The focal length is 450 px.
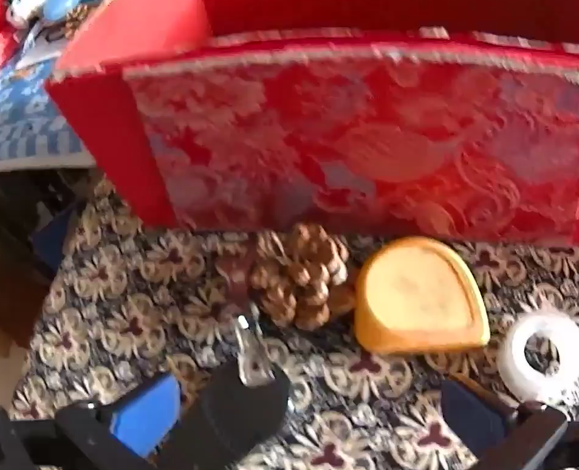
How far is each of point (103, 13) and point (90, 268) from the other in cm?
16.3

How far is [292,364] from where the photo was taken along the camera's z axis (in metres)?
0.225

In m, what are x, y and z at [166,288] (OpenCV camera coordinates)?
(-0.074, 0.031, 0.263)

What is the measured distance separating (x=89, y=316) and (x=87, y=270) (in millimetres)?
35

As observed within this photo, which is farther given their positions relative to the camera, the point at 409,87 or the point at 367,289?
the point at 367,289

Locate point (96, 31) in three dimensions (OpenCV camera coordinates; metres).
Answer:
(-0.105, -0.111, 0.211)

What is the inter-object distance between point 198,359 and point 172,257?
0.229 ft

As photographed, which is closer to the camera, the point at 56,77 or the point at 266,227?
the point at 56,77

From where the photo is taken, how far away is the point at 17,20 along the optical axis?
0.527 meters

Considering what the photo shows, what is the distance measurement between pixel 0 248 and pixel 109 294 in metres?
1.116

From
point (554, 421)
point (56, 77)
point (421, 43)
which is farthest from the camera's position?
point (56, 77)

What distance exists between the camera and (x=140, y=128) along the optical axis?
202 millimetres

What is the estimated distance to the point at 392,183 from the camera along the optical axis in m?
0.211

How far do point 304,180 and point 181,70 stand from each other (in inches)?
3.20

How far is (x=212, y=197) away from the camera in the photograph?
24.0 centimetres

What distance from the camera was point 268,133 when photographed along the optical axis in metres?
0.196

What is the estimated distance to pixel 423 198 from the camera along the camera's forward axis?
21.6 cm

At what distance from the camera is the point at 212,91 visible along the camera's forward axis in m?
0.179

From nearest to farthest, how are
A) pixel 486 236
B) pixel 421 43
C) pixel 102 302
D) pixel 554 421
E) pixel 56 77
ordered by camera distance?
1. pixel 554 421
2. pixel 421 43
3. pixel 56 77
4. pixel 486 236
5. pixel 102 302

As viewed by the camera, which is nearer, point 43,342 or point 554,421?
point 554,421

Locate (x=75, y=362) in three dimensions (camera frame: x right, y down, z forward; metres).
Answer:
(-0.133, 0.076, 0.248)

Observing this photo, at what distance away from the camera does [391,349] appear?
205 millimetres
